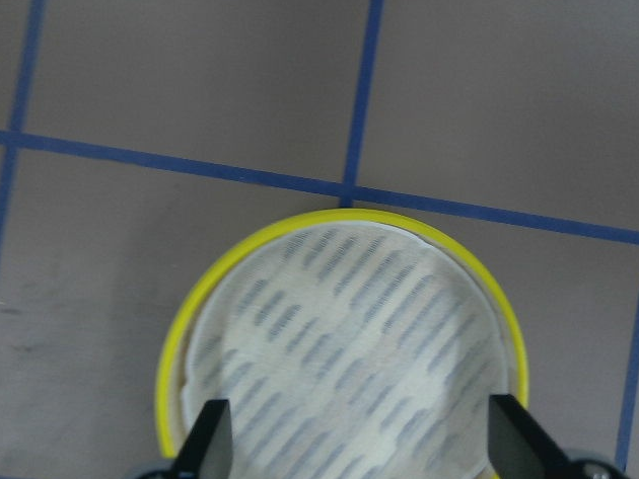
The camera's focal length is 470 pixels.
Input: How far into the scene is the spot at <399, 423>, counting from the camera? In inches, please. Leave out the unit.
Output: 12.4
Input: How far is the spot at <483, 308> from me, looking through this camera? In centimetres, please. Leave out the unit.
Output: 31.2
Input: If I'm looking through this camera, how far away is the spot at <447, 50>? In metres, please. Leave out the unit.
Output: 0.341
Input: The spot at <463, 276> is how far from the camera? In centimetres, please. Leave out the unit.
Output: 30.8
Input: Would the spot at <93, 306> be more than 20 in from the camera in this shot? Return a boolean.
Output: False
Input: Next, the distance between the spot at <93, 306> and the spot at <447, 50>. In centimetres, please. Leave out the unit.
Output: 31.3
